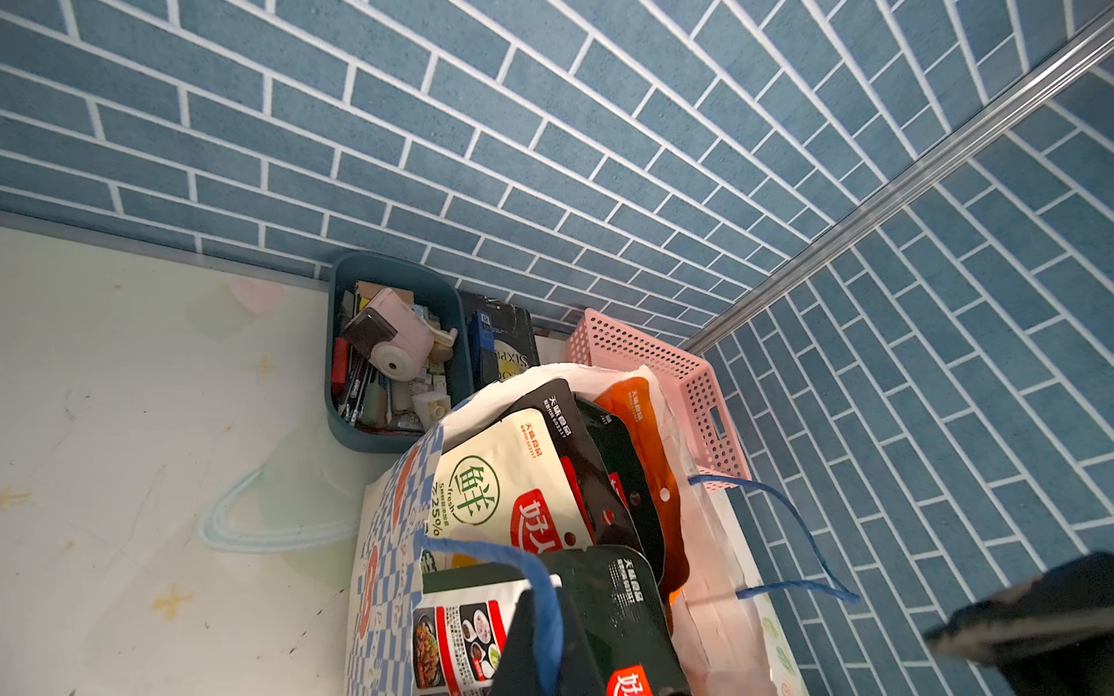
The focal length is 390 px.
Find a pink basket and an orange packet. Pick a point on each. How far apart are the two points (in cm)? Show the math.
Pink basket: at (605, 344), depth: about 79.4 cm
Orange packet: at (624, 399), depth: about 28.9 cm
Gap in the image plane: about 9.5 cm
Depth gap = 79.4 - 28.9 = 50.5 cm
Total distance = sqrt(gap in the image plane^2 + depth gap^2) = sqrt(9.5^2 + 50.5^2) = 51.4 cm
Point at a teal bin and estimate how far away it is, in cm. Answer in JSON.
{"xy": [369, 267], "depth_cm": 51.1}
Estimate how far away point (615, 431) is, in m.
0.27
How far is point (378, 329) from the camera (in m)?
0.43
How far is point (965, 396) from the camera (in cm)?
56.9
